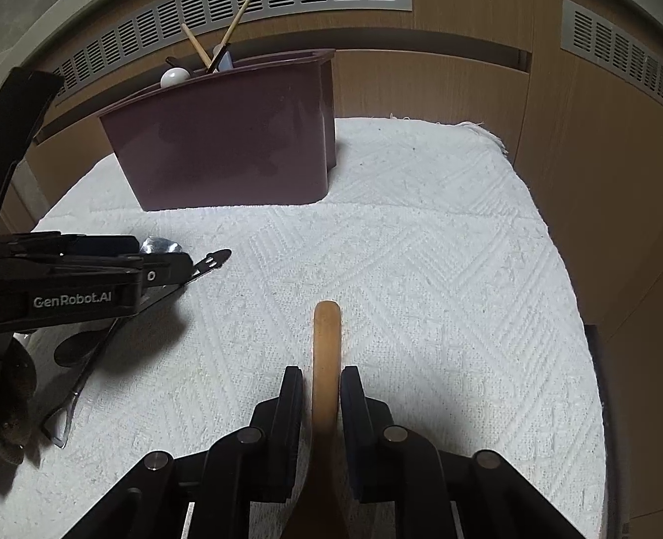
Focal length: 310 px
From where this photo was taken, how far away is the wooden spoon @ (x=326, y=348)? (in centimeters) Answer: About 13.4 cm.
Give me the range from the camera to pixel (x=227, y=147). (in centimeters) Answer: It's 19.3 cm away.
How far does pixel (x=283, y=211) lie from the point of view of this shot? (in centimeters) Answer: 21.7 cm from the camera.
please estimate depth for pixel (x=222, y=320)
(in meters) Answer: Maybe 0.153 m.
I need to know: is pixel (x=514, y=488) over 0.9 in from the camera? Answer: yes
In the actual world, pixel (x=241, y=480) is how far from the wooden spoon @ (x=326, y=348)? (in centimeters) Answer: Straight line: 8.1 cm.
